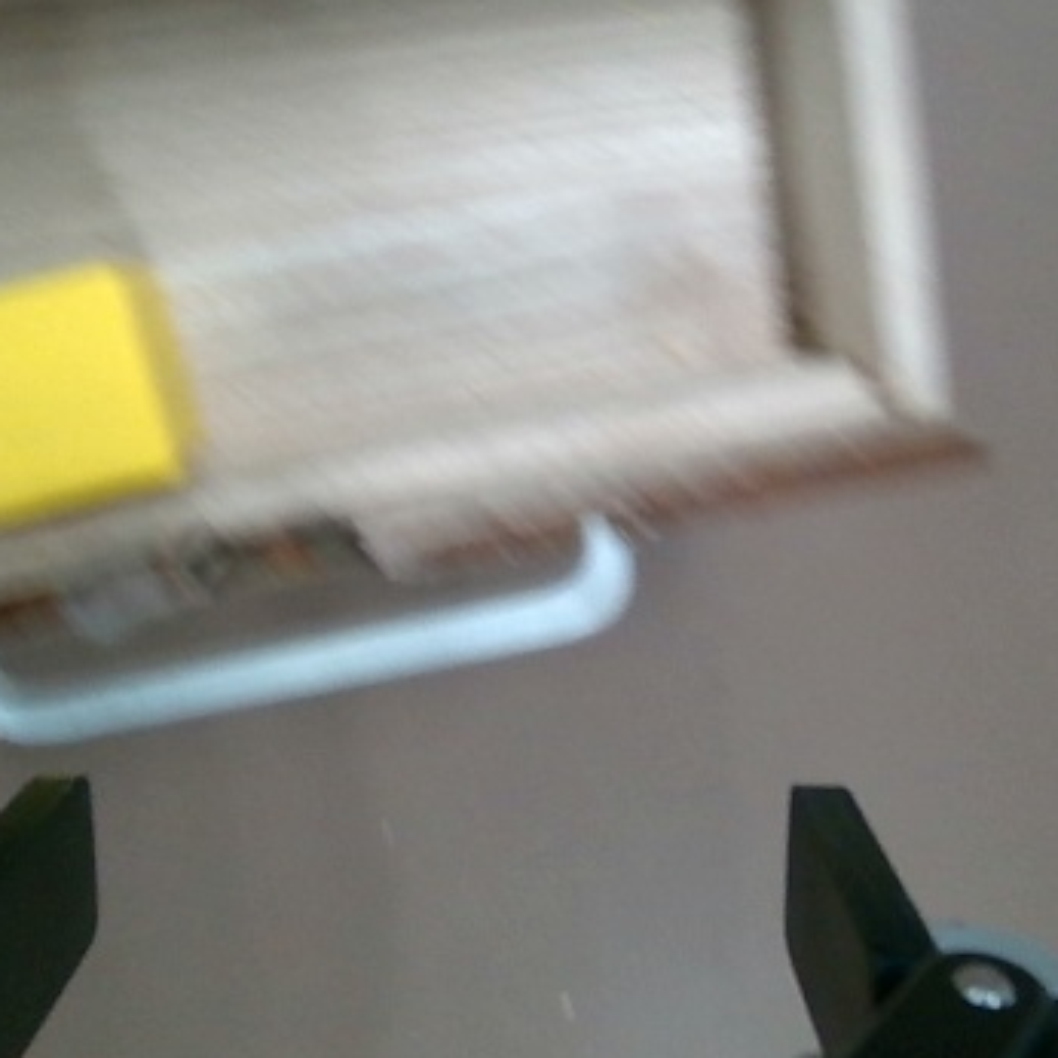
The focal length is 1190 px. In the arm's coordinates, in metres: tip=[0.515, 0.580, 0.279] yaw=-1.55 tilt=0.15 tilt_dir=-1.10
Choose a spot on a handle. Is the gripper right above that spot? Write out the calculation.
Handle: pixel (316, 658)
Spot straight below the gripper: (408, 593)
Offset right in the image ~ -0.023 m
Offset up in the image ~ -0.014 m
Image right, in the arm's axes = (cos(yaw), sin(yaw)) = (cos(-1.55), sin(-1.55)) = (0.021, -1.000)
Image up, in the arm's axes = (-sin(yaw), cos(yaw)) = (1.000, 0.021)
Move = offset right * image right + offset up * image up = -0.023 * (0.021, -1.000) + (-0.014) * (1.000, 0.021) = (-0.014, 0.023) m
Target = tip + move = (0.515, 0.580) + (-0.014, 0.023) = (0.501, 0.603) m
Length of the move = sqrt((-0.014)**2 + 0.023**2) = 0.027 m
Lined up (within 0.02 m)? 0.027 >= 0.02, so no
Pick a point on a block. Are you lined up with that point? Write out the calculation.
Block: pixel (44, 395)
Spot straight below the gripper: (408, 593)
Offset right in the image ~ -0.082 m
Offset up in the image ~ 0.054 m
Image right, in the arm's axes = (cos(yaw), sin(yaw)) = (cos(-1.55), sin(-1.55)) = (0.021, -1.000)
Image up, in the arm's axes = (-sin(yaw), cos(yaw)) = (1.000, 0.021)
Move = offset right * image right + offset up * image up = -0.082 * (0.021, -1.000) + 0.054 * (1.000, 0.021) = (0.052, 0.083) m
Target = tip + move = (0.515, 0.580) + (0.052, 0.083) = (0.567, 0.663) m
Length of the move = sqrt(0.052**2 + 0.083**2) = 0.098 m
Lined up (within 0.02 m)? 0.098 >= 0.02, so no
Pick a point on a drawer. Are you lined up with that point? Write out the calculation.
Drawer: pixel (402, 227)
Spot straight below the gripper: (408, 593)
Offset right in the image ~ 0.002 m
Offset up in the image ~ 0.095 m
Image right, in the arm's axes = (cos(yaw), sin(yaw)) = (cos(-1.55), sin(-1.55)) = (0.021, -1.000)
Image up, in the arm's axes = (-sin(yaw), cos(yaw)) = (1.000, 0.021)
Move = offset right * image right + offset up * image up = 0.002 * (0.021, -1.000) + 0.095 * (1.000, 0.021) = (0.095, 0.000) m
Target = tip + move = (0.515, 0.580) + (0.095, 0.000) = (0.610, 0.580) m
Length of the move = sqrt(0.095**2 + 0.000**2) = 0.095 m
Lined up (within 0.02 m)? 0.095 >= 0.02, so no
